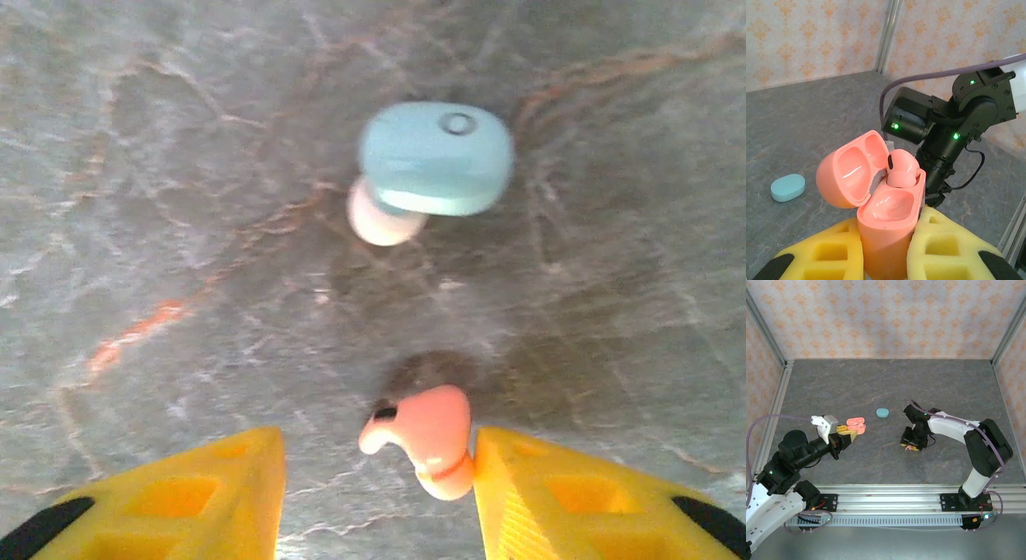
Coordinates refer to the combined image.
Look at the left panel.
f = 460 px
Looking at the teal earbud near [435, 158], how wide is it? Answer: ~16 millimeters
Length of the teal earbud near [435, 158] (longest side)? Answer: ~25 millimeters
